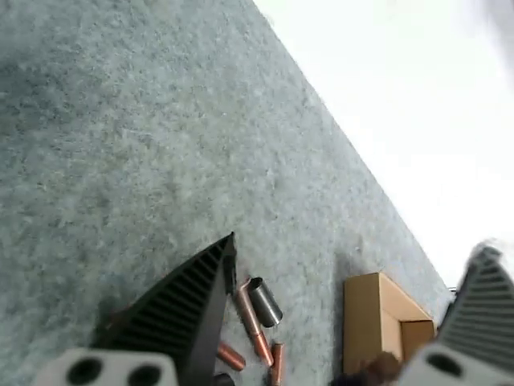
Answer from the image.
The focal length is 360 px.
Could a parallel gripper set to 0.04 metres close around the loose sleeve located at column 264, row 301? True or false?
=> True.
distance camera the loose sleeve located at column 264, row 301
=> 25.9 centimetres.
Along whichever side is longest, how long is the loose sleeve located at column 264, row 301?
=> 3.7 centimetres.
